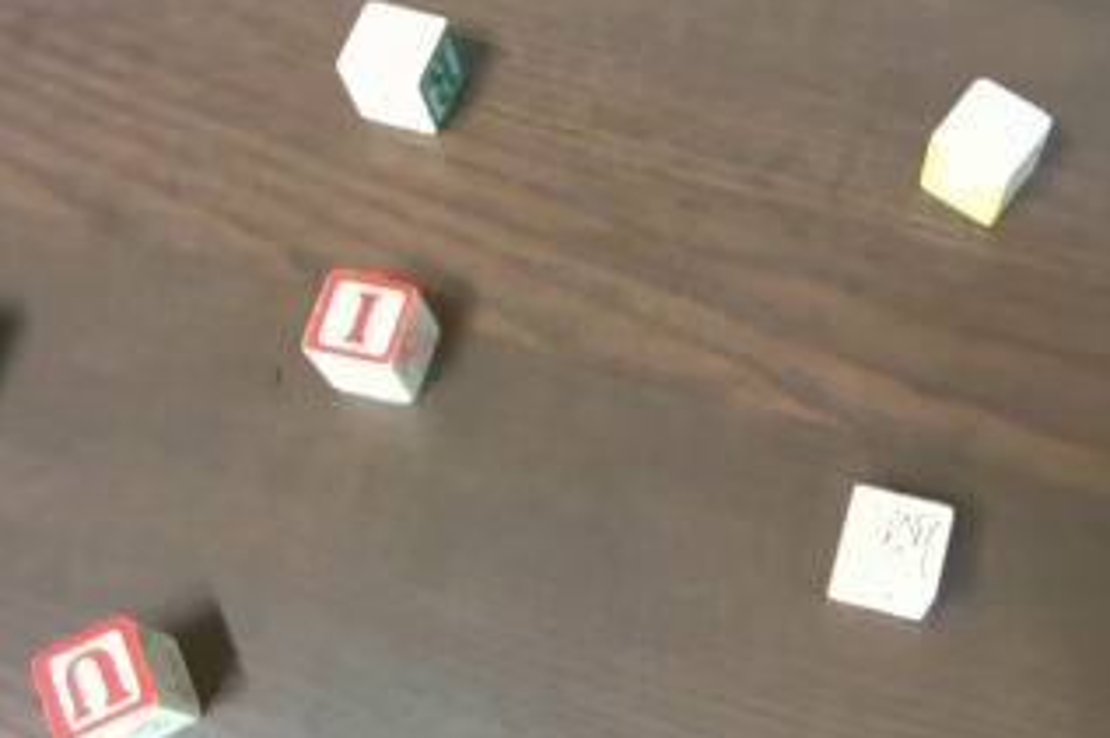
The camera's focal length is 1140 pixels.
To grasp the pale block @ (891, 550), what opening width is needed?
Probably around 3.1 cm.
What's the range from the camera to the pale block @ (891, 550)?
It's about 33.5 cm away.
